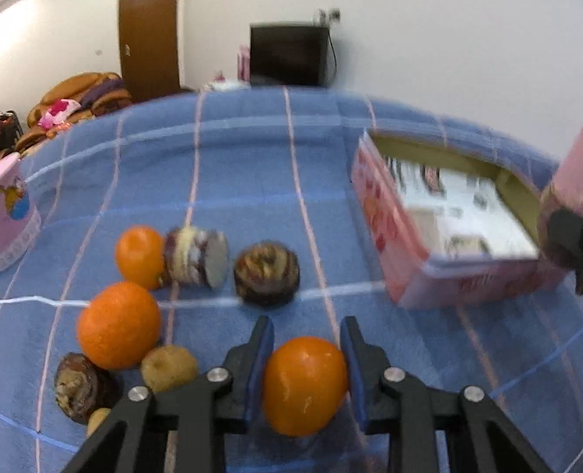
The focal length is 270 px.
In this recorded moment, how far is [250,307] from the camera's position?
0.475 feet

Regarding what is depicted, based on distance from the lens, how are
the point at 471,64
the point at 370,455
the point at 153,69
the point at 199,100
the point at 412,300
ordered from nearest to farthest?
1. the point at 370,455
2. the point at 412,300
3. the point at 199,100
4. the point at 471,64
5. the point at 153,69

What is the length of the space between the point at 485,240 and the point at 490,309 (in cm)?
8.0

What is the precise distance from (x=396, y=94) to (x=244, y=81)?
1.29 metres

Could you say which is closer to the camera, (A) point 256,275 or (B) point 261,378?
(B) point 261,378

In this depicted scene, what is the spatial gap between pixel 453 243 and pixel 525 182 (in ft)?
0.47

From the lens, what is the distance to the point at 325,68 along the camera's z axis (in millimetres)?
1288

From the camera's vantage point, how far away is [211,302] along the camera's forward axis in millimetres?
145

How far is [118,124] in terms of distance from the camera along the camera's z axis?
0.23 metres

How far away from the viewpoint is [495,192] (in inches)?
10.17

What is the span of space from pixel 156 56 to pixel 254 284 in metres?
4.35

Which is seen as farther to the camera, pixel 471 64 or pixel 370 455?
pixel 471 64

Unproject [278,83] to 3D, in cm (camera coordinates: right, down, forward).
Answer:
(-9.6, -102.6, 158.2)

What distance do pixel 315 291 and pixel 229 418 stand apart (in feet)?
0.33

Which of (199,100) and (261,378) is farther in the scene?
(199,100)

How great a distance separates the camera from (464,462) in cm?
3.9

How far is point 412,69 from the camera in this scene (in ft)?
3.24

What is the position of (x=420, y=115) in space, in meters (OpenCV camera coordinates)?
(0.148, -0.146, 0.266)

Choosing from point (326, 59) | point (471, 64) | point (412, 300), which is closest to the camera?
point (412, 300)

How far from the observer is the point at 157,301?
142 millimetres

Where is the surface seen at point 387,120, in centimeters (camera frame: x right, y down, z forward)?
(10.1, -12.8, 25.8)

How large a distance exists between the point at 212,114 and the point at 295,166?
0.10 metres

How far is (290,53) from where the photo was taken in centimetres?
137.1
